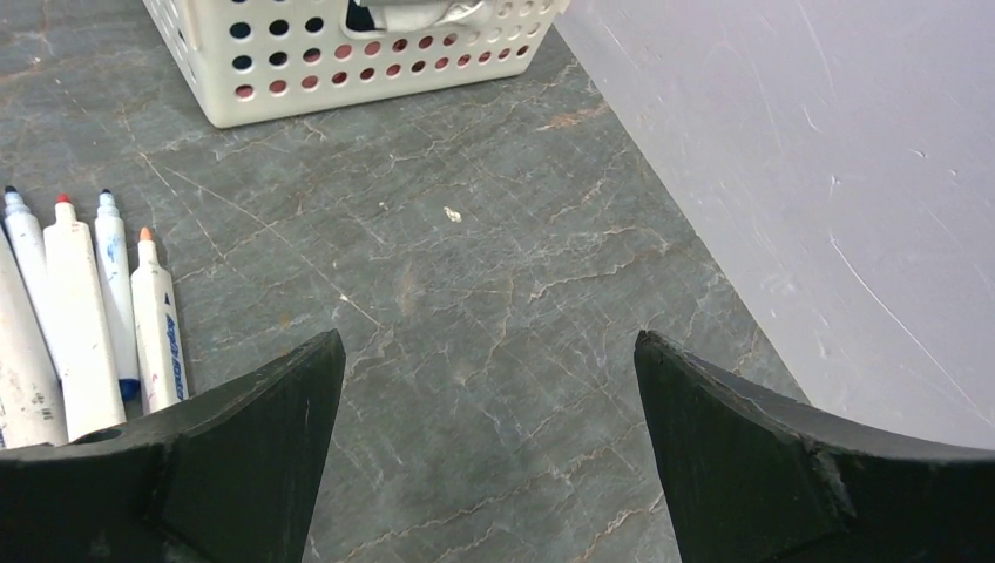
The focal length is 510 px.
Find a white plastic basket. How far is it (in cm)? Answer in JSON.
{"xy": [271, 58], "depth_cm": 21.4}
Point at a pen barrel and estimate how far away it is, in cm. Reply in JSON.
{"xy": [156, 321], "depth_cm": 17.3}
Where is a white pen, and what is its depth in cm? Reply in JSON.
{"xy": [94, 407], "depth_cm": 14.5}
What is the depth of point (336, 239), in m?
0.224
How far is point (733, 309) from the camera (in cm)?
28.9
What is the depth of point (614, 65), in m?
0.389
